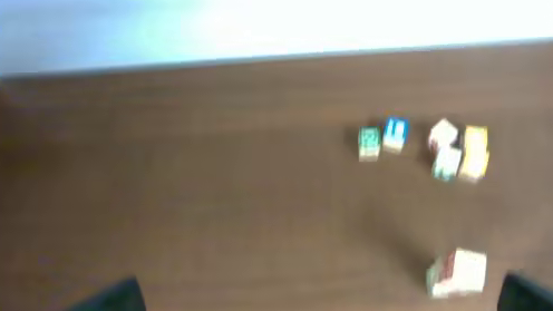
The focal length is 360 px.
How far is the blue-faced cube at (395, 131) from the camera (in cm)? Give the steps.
Physical size ≈ 4.9 cm
Endpoints: (391, 150), (399, 119)
Size in pixels = √((399 - 391)² + (150 - 119)²) = 32 px
Depth = focal length · physical size / size in pixels = 360 · 4.9 / 32 = 55.1 cm
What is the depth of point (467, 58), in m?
0.624
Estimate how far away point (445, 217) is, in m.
0.508
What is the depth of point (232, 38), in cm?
59.4
